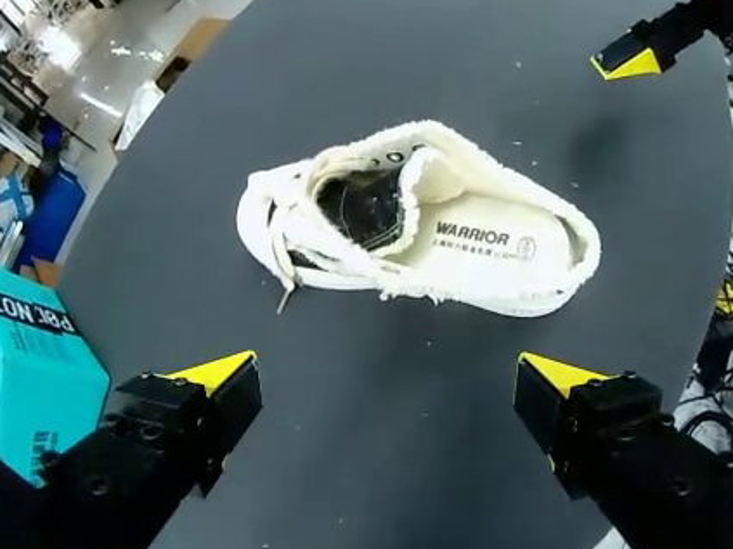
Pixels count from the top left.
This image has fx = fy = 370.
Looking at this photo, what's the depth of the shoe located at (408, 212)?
Around 17.4 centimetres.

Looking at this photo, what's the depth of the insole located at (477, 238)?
Around 24.7 centimetres.

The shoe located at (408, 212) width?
That'd be about 9.2 centimetres.

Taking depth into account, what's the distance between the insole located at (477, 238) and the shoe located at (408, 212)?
Approximately 9.0 centimetres.

